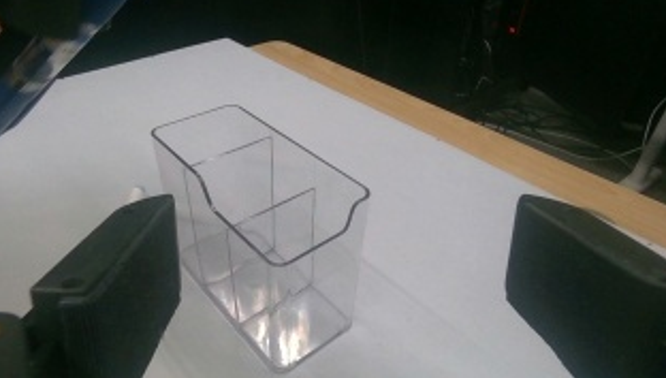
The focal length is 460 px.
**How much distance separates the camera from the spot at column 594, row 370?**
0.07m

**Which is nearer to us in this shot, the spot at column 344, row 41 or the spot at column 13, row 73?**
the spot at column 13, row 73

**Would you say the spot at column 460, row 195 or the spot at column 571, row 265 is farther from the camera?**
the spot at column 460, row 195

